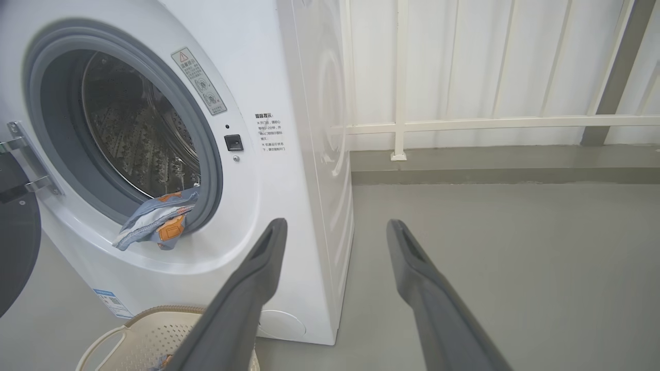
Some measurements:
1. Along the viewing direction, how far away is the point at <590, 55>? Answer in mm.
822 mm
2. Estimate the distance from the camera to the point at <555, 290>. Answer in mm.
552 mm
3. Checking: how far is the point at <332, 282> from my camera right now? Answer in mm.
470 mm
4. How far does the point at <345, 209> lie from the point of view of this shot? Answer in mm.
632 mm
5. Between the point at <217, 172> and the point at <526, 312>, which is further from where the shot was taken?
the point at <526, 312>
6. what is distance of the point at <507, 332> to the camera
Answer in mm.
489 mm
